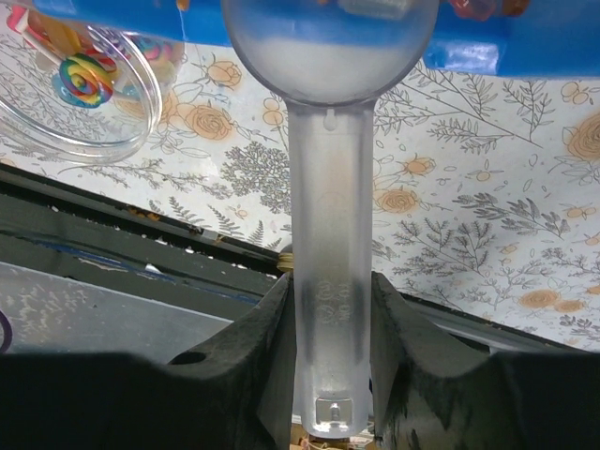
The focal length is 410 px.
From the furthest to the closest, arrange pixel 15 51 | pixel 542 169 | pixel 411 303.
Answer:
pixel 411 303 → pixel 542 169 → pixel 15 51

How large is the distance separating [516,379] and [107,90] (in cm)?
22.9

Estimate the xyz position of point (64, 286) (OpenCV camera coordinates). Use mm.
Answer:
(-257, 68, 466)

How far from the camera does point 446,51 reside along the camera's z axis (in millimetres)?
147

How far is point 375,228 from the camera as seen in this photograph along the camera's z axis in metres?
0.34

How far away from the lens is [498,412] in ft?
0.10

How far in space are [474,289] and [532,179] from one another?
15.9 cm

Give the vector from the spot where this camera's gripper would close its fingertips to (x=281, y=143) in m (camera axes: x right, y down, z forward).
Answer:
(-0.024, -0.075, 0.128)

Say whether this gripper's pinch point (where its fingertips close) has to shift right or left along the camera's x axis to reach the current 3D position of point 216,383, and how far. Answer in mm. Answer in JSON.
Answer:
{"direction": "left", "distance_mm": 22}

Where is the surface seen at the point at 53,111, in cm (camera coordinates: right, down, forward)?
(-15.7, -7.3, 27.4)

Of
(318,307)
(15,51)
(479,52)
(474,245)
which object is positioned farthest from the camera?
(474,245)

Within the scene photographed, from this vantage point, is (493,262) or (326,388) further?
(493,262)

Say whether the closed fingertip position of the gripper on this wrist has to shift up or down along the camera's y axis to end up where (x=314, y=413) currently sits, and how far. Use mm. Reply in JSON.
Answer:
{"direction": "down", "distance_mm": 43}

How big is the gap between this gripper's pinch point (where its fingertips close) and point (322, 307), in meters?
0.03

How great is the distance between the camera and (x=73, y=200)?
35.4 cm

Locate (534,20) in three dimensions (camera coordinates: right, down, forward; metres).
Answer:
(0.080, -0.070, 0.130)

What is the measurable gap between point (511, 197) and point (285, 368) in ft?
0.85

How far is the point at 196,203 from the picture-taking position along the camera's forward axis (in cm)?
33.6

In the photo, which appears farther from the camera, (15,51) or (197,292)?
(197,292)

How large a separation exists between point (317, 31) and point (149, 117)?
8.12 inches

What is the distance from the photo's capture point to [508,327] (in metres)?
0.46

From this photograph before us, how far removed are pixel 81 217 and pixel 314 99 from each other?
331mm

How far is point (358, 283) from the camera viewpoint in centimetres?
12.0

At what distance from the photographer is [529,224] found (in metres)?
0.31

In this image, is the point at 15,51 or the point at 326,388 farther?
the point at 15,51

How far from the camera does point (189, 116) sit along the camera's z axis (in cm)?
26.7

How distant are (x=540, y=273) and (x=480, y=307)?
81 mm
